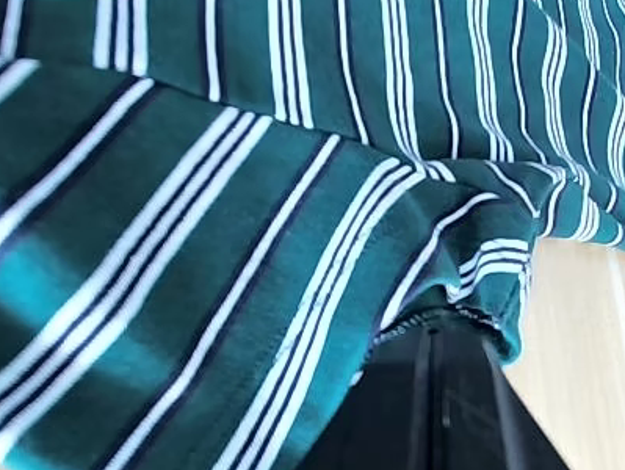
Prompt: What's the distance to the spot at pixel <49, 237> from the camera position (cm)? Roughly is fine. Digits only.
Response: 10

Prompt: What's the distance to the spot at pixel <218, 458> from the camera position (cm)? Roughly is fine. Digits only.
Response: 10

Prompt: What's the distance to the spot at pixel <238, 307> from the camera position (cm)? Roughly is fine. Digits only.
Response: 11

